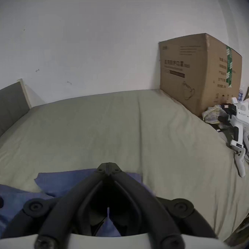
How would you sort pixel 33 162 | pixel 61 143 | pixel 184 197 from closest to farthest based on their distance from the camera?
pixel 184 197
pixel 33 162
pixel 61 143

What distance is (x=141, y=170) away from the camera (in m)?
0.305

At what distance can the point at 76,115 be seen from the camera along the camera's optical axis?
627mm

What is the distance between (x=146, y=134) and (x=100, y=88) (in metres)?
0.724

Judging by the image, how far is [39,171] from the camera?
0.273 m

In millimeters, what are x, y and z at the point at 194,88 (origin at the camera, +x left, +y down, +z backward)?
(-451, -216, -556)

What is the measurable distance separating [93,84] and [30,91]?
75.2 centimetres

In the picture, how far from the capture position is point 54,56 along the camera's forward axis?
69.9 centimetres

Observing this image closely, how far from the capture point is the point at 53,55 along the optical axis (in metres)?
0.691

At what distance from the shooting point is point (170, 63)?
742 mm

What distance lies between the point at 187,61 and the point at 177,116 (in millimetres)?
391

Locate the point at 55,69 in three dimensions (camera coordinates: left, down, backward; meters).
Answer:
(0.647, -0.536, -0.770)

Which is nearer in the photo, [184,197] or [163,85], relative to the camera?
[184,197]

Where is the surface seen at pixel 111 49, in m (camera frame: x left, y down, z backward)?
(0.088, -0.669, -0.779)

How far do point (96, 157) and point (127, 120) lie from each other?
265 mm

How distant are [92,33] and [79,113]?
72.8 centimetres

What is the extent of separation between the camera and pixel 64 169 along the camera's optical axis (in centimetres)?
29.8

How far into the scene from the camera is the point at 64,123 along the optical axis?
0.540 meters

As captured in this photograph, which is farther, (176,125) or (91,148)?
(176,125)

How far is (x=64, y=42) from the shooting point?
64.7 centimetres

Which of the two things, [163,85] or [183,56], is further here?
[163,85]

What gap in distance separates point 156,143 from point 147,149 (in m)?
0.052

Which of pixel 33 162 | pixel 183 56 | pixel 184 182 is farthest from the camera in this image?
pixel 183 56
